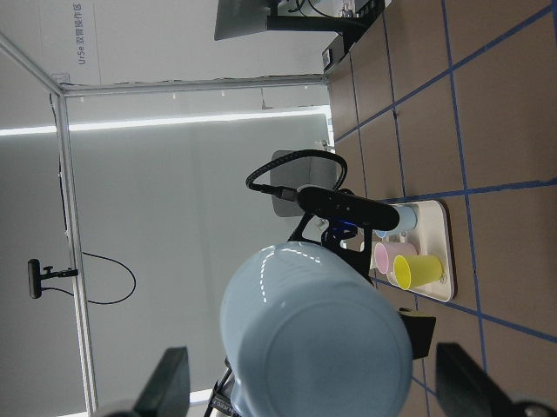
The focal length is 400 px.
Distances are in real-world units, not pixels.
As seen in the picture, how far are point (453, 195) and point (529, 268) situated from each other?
22.0 centimetres

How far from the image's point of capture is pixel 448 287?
86.6cm

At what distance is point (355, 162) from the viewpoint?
1311 millimetres

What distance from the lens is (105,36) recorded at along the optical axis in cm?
238.6

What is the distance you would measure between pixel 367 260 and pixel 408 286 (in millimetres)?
616

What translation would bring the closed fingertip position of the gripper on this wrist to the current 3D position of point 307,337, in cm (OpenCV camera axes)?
(-0.1, -0.8, -0.4)

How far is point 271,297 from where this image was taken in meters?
0.17

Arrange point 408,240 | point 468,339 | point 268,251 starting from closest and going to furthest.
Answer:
point 268,251 < point 468,339 < point 408,240

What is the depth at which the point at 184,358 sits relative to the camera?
0.13m

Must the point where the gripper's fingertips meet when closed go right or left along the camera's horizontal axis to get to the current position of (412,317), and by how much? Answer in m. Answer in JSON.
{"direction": "right", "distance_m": 0.069}

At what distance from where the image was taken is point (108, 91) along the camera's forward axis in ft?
4.82

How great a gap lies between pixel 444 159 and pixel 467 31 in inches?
9.60

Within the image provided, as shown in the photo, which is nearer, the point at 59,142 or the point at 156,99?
the point at 59,142

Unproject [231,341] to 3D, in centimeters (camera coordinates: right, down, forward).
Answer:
(-2.1, 5.8, 17.6)

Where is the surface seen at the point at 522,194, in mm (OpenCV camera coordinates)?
(386, -23, 643)

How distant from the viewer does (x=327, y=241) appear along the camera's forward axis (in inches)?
12.95

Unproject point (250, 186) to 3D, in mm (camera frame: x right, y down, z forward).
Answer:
(-28, -21, 378)

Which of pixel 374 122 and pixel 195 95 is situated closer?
pixel 374 122

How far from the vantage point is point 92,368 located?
4.535ft

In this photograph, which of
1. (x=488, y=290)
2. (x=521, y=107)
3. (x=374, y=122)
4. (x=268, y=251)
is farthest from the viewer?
(x=374, y=122)

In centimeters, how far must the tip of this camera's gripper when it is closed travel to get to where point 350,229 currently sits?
18.6

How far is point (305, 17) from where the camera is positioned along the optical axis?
1202 mm

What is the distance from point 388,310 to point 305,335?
0.04 meters

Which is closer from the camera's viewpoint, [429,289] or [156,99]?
[429,289]

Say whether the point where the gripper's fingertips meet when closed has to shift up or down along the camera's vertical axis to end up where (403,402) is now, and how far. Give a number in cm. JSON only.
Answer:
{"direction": "down", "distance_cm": 2.2}

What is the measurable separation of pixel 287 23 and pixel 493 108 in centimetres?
72.0

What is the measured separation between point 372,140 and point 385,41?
26.7cm
